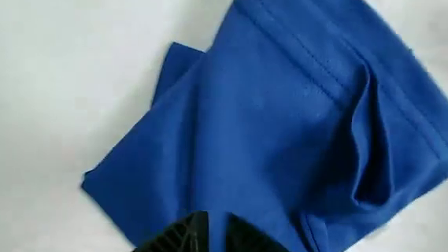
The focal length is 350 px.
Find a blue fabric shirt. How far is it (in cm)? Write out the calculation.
Location: (309, 127)
Endpoints: (184, 46), (352, 243)
Apparent size = √((352 - 184)² + (243 - 46)²) = 259 px
Physical size ≈ 15.2 cm
Distance = focal length × physical size / apparent size = 350 × 15.2 / 259 = 20.5 cm
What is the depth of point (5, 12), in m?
0.20
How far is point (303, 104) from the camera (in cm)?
19.9
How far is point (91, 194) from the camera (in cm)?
22.2
